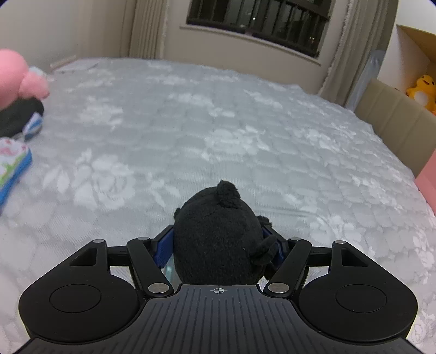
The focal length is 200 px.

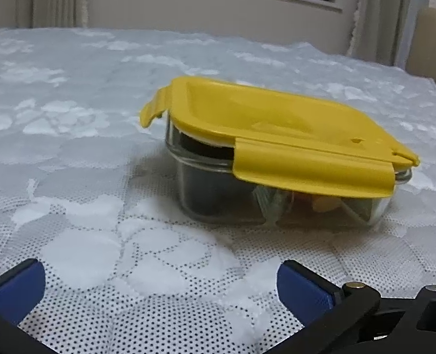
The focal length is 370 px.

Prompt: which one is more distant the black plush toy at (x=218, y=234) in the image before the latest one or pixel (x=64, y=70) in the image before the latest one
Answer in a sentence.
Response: Of the black plush toy at (x=218, y=234) in the image before the latest one and pixel (x=64, y=70) in the image before the latest one, the one farther from the camera is pixel (x=64, y=70) in the image before the latest one.

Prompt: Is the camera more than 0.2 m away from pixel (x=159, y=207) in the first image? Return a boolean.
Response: True

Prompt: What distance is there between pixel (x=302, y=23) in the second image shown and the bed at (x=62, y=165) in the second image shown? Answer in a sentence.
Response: Going straight from pixel (x=302, y=23) in the second image shown to the bed at (x=62, y=165) in the second image shown covers 2.182 m.

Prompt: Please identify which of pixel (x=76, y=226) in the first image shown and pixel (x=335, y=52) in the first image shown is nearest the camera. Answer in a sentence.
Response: Of pixel (x=76, y=226) in the first image shown and pixel (x=335, y=52) in the first image shown, the camera is closer to pixel (x=76, y=226) in the first image shown.

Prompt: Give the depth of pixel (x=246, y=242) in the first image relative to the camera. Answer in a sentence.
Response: In camera coordinates, pixel (x=246, y=242) in the first image has a depth of 0.104 m.

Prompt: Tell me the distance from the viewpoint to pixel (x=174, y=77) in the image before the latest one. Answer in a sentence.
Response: From the lens, pixel (x=174, y=77) in the image before the latest one is about 0.748 m away.

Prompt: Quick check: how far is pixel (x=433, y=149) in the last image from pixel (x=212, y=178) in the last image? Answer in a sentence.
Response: The distance separating pixel (x=433, y=149) in the last image and pixel (x=212, y=178) in the last image is roughly 0.431 m.

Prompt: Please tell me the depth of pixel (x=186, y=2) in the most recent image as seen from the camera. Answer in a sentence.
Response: Measured from the camera, pixel (x=186, y=2) in the most recent image is 2.012 m away.

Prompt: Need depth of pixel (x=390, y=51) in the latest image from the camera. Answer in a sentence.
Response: Pixel (x=390, y=51) in the latest image lies at roughly 2.086 m from the camera.

